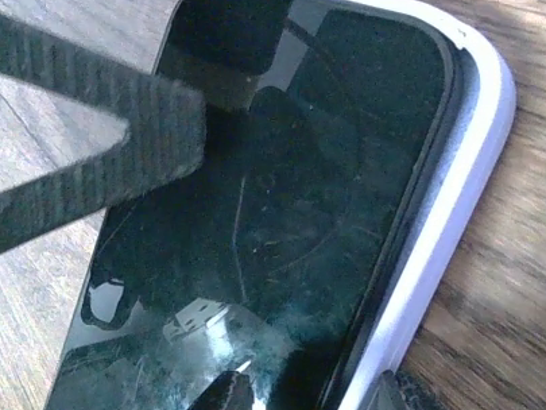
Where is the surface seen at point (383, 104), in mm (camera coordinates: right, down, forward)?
(20, -18, 94)

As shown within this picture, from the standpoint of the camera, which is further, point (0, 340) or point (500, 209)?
point (0, 340)

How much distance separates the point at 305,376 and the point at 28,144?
0.544ft

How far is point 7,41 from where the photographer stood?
9.1 centimetres

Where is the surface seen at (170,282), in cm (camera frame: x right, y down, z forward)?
(-2.4, 1.9, 12.8)

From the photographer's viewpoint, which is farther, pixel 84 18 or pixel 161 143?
pixel 84 18

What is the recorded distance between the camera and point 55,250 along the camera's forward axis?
0.627ft

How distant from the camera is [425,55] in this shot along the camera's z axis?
89 mm

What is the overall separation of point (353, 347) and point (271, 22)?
0.069m

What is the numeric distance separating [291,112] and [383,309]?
1.71 inches

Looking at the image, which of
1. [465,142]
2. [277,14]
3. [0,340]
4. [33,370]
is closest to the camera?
[465,142]

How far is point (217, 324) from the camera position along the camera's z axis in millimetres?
116

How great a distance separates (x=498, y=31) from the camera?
0.092m

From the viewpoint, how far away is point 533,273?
0.083 m

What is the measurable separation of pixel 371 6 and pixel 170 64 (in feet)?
0.196

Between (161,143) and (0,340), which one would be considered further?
(0,340)

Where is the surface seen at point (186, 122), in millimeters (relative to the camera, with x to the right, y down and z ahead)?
(-17, -16, 104)

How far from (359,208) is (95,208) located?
0.162 feet

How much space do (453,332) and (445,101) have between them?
0.132 feet

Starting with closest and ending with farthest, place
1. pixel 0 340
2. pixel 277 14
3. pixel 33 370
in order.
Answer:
pixel 277 14 → pixel 33 370 → pixel 0 340

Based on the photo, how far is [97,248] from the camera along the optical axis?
14.9 cm

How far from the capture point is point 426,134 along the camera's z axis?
8.8 cm

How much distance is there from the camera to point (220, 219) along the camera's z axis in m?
0.120
